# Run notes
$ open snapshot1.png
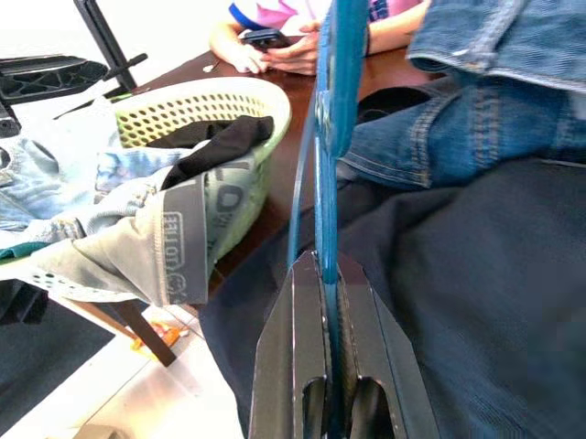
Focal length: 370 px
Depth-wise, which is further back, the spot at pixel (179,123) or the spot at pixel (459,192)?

spot at pixel (179,123)

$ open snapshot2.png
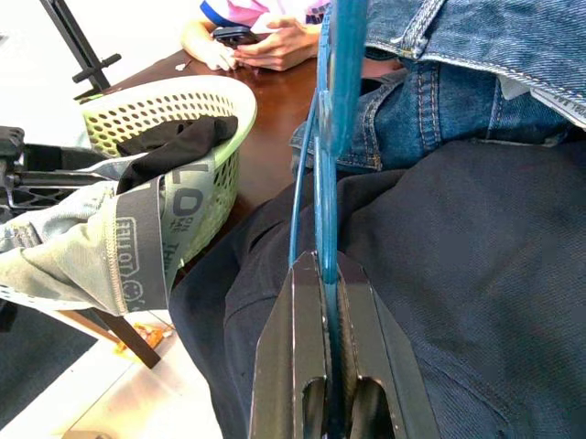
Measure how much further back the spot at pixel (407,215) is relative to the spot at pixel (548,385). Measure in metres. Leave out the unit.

0.074

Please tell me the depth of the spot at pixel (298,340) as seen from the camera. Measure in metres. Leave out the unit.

0.070

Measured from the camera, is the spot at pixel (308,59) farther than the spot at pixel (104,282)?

yes

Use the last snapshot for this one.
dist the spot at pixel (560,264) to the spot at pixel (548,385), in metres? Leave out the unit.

0.049

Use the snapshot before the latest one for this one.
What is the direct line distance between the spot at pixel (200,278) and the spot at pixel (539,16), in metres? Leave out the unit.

0.222

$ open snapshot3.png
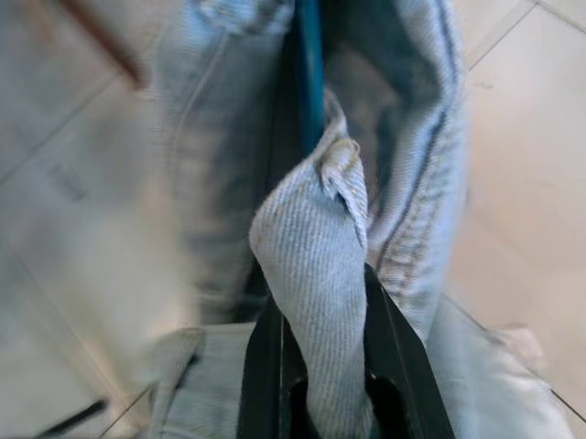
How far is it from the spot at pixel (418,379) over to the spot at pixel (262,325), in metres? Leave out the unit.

0.028

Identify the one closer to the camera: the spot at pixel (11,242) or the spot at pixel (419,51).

spot at pixel (419,51)

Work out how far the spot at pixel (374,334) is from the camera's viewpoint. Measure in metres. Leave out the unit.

0.066

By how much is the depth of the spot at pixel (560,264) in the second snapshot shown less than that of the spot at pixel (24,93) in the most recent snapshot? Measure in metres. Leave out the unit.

0.677

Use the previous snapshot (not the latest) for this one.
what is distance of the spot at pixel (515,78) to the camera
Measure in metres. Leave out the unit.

0.171

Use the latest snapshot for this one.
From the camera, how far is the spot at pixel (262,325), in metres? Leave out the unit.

0.068

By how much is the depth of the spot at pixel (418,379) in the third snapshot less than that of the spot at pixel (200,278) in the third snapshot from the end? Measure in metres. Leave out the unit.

0.164

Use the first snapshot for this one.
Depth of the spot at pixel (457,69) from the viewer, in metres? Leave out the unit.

0.214

